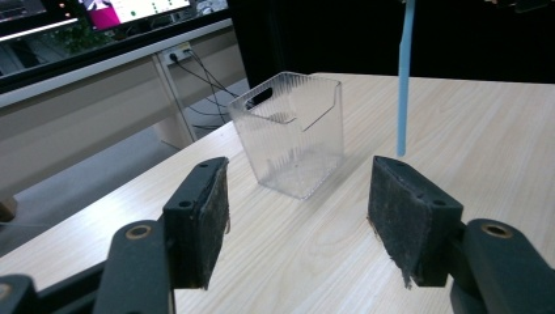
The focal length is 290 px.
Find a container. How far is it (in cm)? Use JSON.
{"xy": [295, 135], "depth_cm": 28.4}
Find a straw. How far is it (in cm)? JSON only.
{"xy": [401, 148], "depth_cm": 26.7}
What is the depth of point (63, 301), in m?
0.06
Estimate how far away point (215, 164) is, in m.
0.10
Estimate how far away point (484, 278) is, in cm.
5.4
